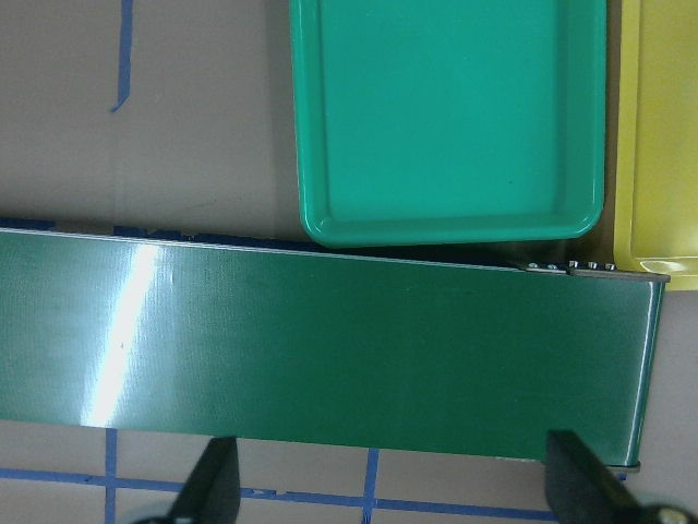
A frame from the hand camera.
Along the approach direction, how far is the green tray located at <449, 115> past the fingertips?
Roughly 29.1 centimetres.
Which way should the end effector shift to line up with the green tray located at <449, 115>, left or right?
Right for the green tray located at <449, 115>.
